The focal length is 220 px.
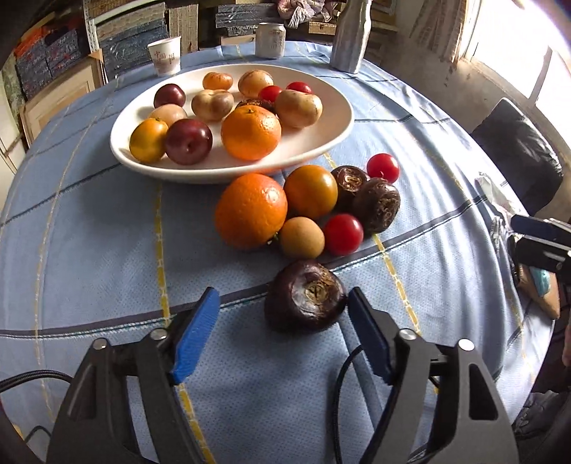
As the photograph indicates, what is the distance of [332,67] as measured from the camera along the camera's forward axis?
37.5 centimetres

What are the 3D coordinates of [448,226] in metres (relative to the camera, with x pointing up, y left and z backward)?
(0.009, -0.165, -0.173)

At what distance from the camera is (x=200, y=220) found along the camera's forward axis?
0.15 m

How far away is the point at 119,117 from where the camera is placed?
0.16m

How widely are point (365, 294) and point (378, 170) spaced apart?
10.7 cm

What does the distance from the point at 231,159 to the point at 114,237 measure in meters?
0.12

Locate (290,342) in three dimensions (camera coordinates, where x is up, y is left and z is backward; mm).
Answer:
(-62, -5, -118)

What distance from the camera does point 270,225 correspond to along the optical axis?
0.12 metres

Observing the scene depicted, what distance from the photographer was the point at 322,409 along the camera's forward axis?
97 mm

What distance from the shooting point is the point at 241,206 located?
114 mm

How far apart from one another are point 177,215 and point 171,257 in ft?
0.11

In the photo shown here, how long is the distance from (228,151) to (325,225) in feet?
0.31

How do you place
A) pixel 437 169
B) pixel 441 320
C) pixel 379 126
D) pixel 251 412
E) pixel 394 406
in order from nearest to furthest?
pixel 394 406 → pixel 251 412 → pixel 441 320 → pixel 437 169 → pixel 379 126

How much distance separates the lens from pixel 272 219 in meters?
0.12

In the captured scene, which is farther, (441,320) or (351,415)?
(441,320)

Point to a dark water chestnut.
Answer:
(305, 296)

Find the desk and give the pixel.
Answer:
[89, 250]

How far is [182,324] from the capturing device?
3.02 inches

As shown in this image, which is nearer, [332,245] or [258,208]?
[258,208]
